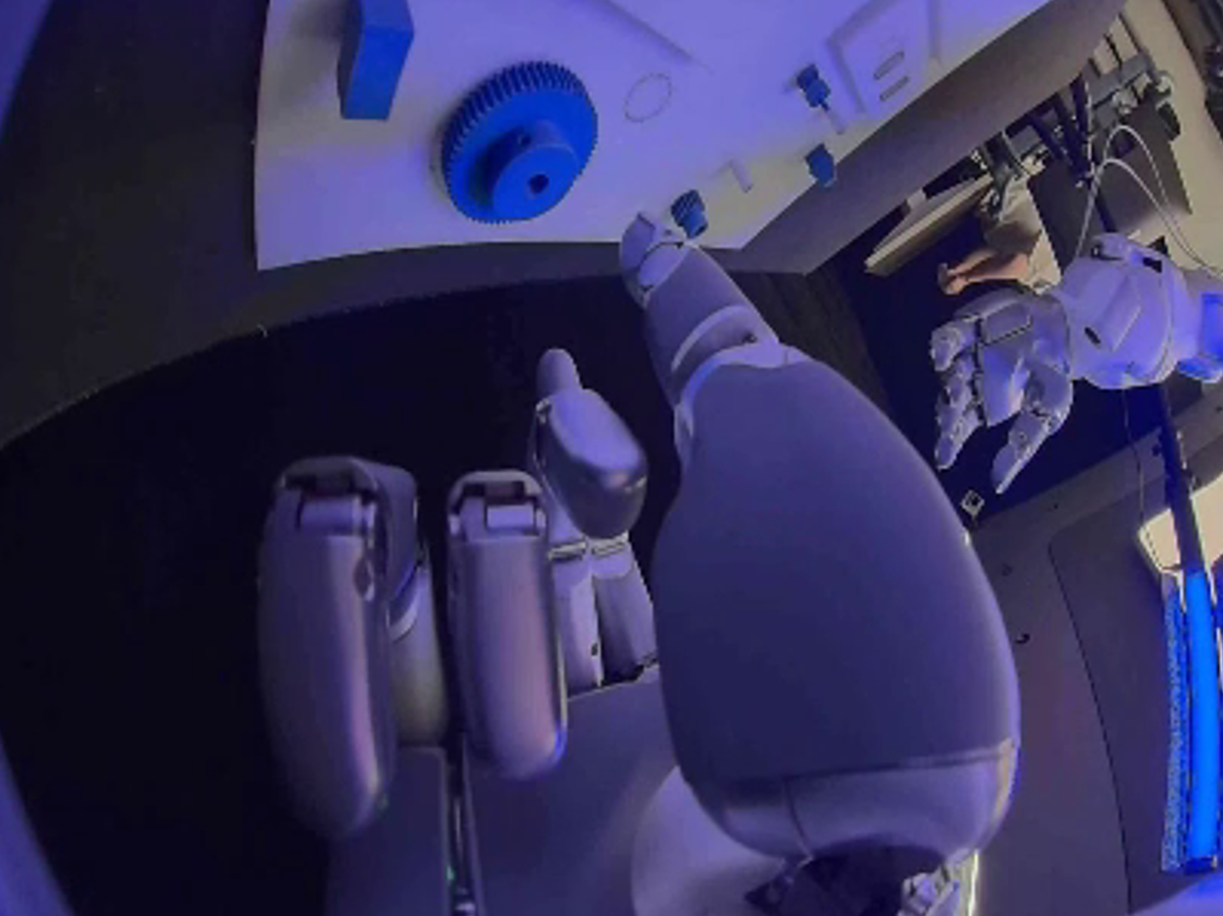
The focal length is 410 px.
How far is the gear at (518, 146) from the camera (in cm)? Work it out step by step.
True size ~ 4.7 cm
Edge pixels: (518, 65), (518, 222)
Size in pixels = 222 - 65 = 157 px
Depth = focal length * true size / size in pixels = 410 * 4.7 / 157 = 12.3 cm
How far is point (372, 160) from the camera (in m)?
0.104
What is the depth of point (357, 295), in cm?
14.9
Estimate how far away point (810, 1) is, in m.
0.140
